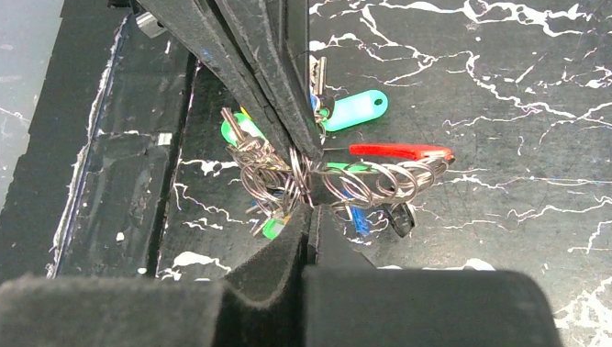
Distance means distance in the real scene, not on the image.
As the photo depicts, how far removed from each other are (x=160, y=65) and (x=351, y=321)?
1.063ft

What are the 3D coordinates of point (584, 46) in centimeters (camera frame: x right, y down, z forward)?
(19.1, -8.7, 25.7)

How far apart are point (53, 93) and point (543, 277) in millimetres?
374

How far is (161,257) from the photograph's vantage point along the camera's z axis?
0.27 metres

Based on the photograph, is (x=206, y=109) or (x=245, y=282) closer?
(x=245, y=282)

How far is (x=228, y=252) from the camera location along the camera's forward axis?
10.33 inches

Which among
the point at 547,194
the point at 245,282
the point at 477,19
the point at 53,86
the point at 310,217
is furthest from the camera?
the point at 53,86

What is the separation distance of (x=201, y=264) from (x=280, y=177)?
0.400 feet

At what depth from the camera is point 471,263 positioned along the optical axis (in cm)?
23.3

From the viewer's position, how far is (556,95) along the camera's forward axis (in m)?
0.25

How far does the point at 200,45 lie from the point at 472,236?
0.628 feet

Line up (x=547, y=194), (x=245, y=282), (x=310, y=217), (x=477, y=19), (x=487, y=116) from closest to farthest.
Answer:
(x=245, y=282)
(x=310, y=217)
(x=547, y=194)
(x=487, y=116)
(x=477, y=19)

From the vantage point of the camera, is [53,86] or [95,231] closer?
[95,231]

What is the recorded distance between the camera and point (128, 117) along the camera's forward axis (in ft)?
1.01

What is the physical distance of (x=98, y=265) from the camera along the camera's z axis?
0.28m

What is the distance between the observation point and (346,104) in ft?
0.88

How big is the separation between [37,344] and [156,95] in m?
0.30

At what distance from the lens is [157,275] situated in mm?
266

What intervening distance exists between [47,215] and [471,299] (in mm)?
328

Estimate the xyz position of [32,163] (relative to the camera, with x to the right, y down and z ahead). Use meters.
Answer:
(-0.203, -0.007, 0.309)

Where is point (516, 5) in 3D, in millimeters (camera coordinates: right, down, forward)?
(152, -121, 274)

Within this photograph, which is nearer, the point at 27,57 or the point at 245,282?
the point at 245,282

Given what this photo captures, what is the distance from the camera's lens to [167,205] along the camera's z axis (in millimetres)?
283
